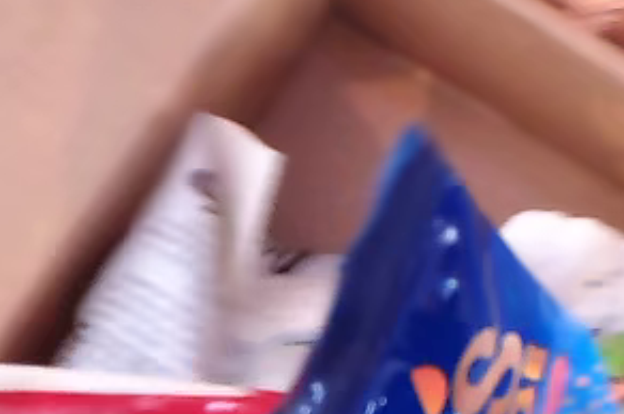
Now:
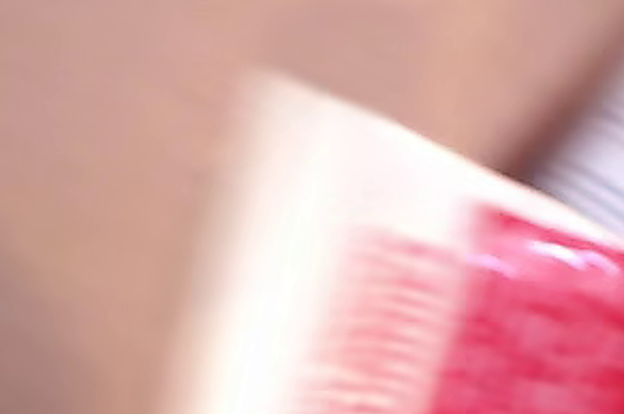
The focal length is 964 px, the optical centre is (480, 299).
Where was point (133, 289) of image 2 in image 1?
out of view
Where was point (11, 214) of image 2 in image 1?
out of view
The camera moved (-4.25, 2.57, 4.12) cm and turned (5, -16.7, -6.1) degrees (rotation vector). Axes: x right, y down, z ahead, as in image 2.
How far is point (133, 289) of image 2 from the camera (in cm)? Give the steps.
In image 1: out of view, so can't triangulate
Depth by eye ≈ 19.5 cm
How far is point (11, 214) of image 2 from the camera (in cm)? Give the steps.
In image 1: out of view, so can't triangulate
Depth by eye ≈ 20.7 cm
